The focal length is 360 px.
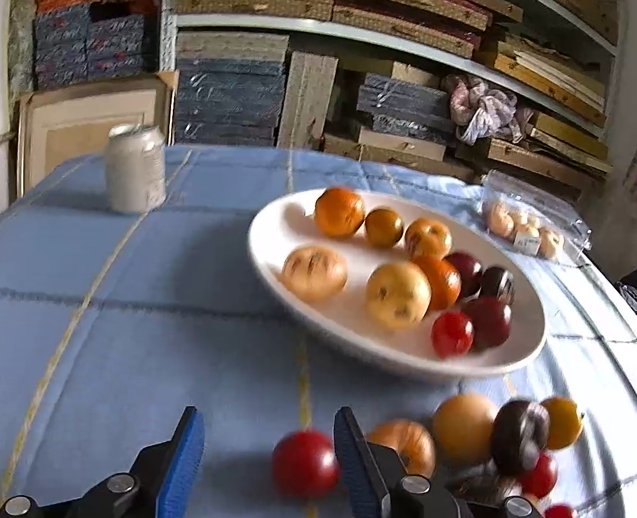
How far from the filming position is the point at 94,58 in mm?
1055

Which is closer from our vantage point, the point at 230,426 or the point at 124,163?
the point at 230,426

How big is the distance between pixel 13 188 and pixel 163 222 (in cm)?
132.9

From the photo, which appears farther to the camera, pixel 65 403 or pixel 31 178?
pixel 31 178

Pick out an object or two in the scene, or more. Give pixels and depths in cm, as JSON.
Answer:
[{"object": "red tomato", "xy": [452, 333], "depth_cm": 21.8}, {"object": "white plate", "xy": [274, 231], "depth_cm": 30.4}, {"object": "dark plum", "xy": [519, 435], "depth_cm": 13.9}, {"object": "silver drink can", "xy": [135, 168], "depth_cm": 31.8}, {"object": "orange fruit", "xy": [560, 422], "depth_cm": 17.1}]

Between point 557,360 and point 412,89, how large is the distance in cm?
121.7

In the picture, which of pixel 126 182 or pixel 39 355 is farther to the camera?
pixel 126 182

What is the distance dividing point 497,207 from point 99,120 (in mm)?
1239

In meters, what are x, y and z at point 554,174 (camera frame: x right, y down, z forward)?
(1.004, -0.401, 1.264)

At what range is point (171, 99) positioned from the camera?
1095 millimetres

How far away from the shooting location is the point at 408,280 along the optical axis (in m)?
0.224

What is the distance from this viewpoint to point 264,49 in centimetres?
112.9

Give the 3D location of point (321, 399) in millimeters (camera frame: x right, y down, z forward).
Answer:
(3, 80, 194)

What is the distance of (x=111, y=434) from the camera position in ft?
0.478

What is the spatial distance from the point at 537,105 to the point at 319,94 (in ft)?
3.109

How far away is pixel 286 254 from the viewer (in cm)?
29.8

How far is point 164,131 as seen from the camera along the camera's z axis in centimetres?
113.1

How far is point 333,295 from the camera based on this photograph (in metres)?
0.247
